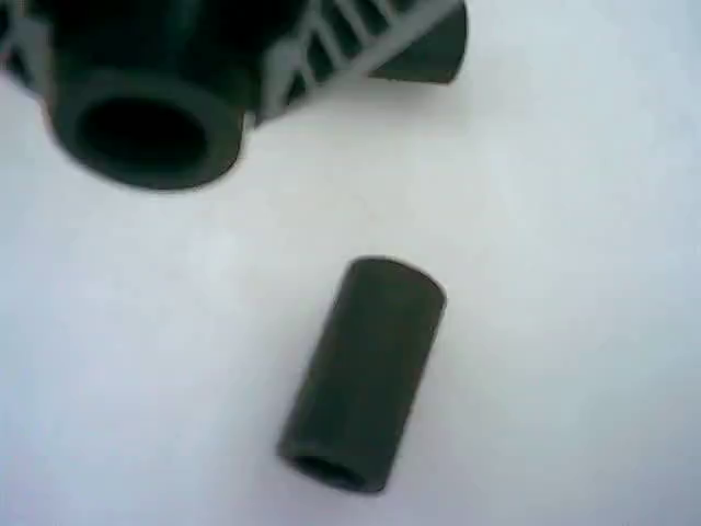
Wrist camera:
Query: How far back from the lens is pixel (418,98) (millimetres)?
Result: 189 millimetres.
